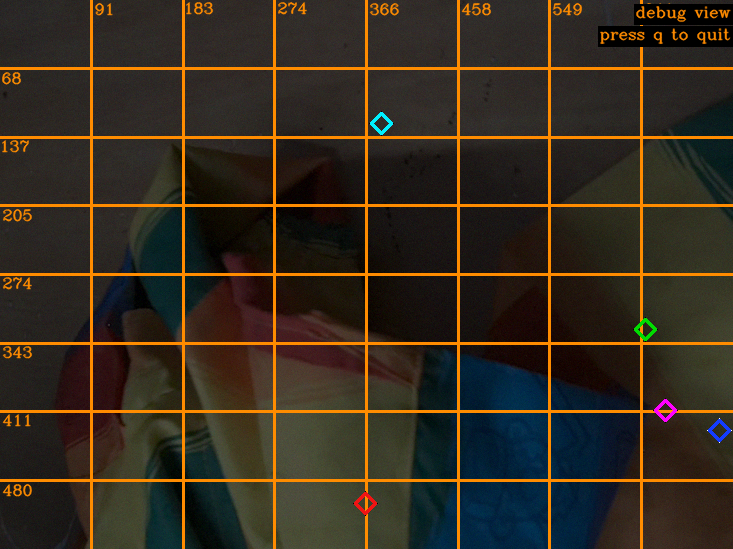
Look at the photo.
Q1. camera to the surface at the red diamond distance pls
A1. ~7.3 inches.

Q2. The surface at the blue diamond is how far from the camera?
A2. ~8.7 inches.

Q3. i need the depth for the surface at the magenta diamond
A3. ~9.1 inches.

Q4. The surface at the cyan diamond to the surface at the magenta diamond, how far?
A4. ~7.9 inches.

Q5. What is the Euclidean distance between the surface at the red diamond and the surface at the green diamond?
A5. ~5.2 inches.

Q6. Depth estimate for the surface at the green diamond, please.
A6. ~9.5 inches.

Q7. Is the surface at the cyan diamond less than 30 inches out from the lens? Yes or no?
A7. Yes.

